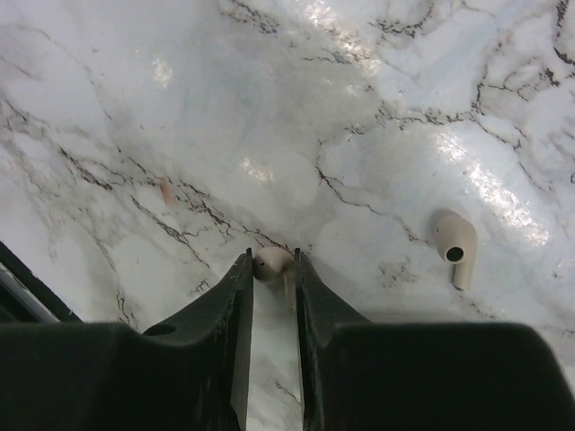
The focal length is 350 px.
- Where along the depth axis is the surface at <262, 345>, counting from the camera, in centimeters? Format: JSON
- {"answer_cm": 11.2}
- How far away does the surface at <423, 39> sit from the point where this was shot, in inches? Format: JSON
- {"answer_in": 4.9}
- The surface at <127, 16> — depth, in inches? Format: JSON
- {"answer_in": 5.6}
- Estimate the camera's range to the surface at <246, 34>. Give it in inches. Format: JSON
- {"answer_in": 5.3}
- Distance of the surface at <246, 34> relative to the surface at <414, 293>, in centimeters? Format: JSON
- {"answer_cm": 12.4}
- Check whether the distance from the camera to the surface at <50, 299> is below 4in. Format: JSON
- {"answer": false}
